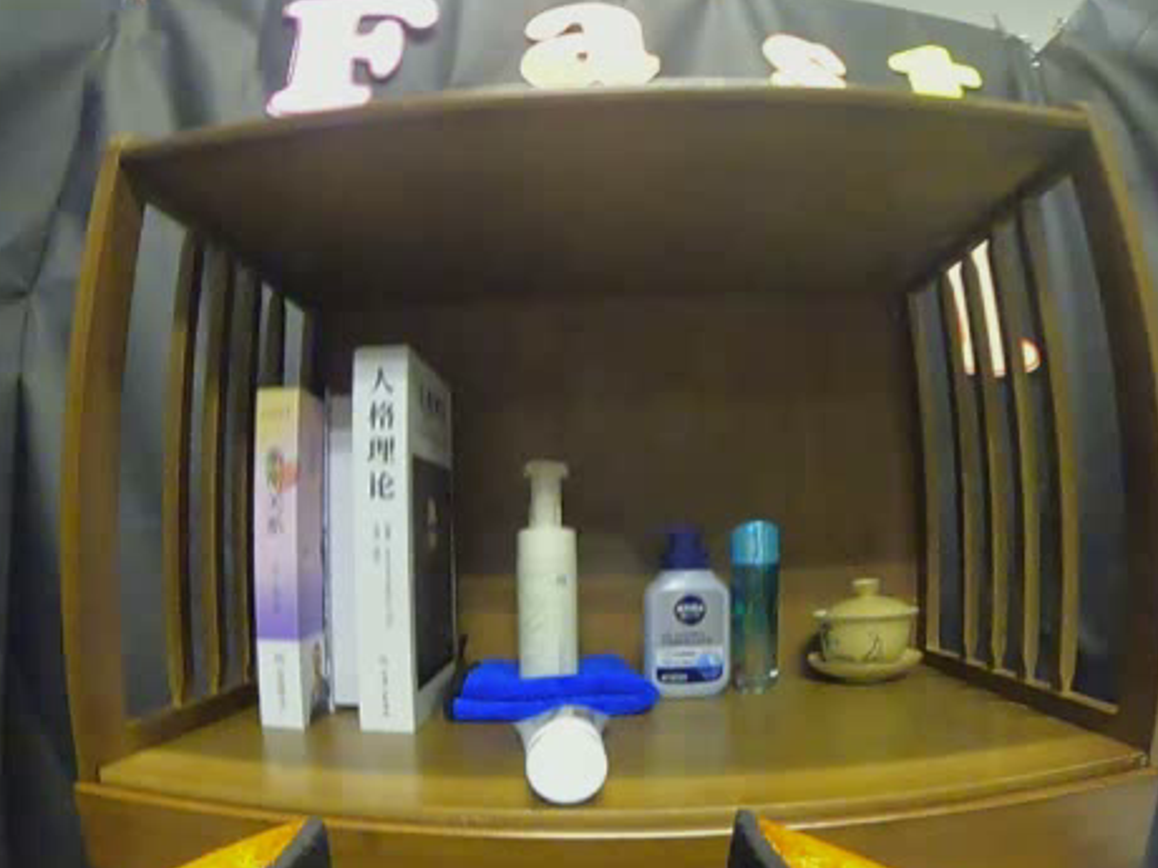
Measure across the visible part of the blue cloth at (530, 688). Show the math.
True size ≈ 12.5 cm
Edges: (455, 692), (651, 683)
Apparent size = √((651 − 455)² + (692 − 683)²) = 196 px
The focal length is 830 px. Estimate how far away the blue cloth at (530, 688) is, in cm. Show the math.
Distance = focal length × true size ÷ apparent size = 830 × 12.5 ÷ 196 = 52.9 cm
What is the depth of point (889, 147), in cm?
39.7
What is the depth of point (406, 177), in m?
0.440
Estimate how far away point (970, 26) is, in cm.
137.0
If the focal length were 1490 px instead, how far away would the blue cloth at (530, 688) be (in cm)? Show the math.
Distance = focal length × true size ÷ apparent size = 1490 × 12.5 ÷ 196 = 95.0 cm
